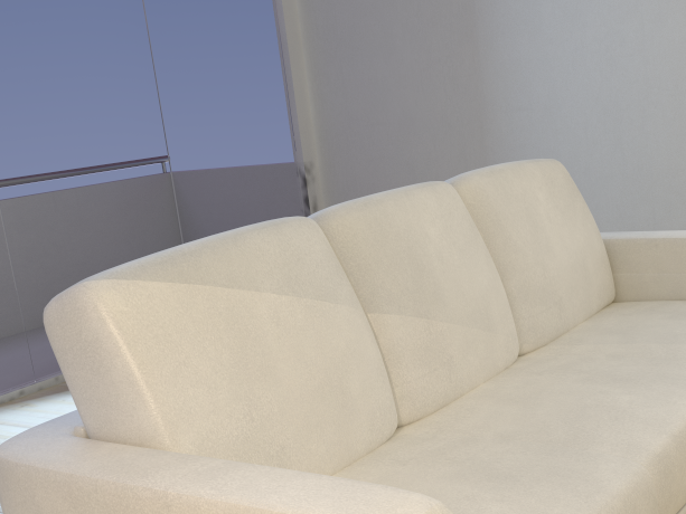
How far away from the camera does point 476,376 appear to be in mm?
2325

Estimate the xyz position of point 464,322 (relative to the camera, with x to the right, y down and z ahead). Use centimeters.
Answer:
(29, 15, 233)

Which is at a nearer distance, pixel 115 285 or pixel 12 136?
pixel 115 285

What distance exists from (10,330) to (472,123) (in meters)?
2.55

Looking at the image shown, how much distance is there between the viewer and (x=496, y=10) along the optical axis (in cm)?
514

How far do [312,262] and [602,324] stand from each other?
109 centimetres

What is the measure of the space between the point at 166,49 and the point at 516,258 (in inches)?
119

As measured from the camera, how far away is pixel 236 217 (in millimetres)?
5505

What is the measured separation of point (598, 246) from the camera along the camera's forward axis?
3002 millimetres

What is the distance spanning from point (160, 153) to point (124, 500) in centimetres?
377

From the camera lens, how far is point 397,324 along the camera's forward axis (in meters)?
2.16

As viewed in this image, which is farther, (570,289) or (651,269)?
(651,269)

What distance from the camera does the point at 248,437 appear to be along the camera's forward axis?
5.70 feet

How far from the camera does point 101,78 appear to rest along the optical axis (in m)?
4.80

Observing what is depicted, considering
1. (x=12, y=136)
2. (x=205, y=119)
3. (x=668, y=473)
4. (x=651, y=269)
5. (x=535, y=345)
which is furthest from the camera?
(x=205, y=119)

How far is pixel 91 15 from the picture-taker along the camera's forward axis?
476cm

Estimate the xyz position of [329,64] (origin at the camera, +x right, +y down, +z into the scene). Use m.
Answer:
(-0.07, -1.11, 5.83)

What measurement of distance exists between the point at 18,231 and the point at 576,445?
10.4 feet

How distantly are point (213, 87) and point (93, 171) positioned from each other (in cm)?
93

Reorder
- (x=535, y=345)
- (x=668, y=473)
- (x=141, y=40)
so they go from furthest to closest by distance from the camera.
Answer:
1. (x=141, y=40)
2. (x=535, y=345)
3. (x=668, y=473)

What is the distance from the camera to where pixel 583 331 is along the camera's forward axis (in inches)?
107

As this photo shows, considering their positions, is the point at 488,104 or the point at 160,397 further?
the point at 488,104

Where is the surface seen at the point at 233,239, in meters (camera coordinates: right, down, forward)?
(-0.21, -0.03, 1.91)
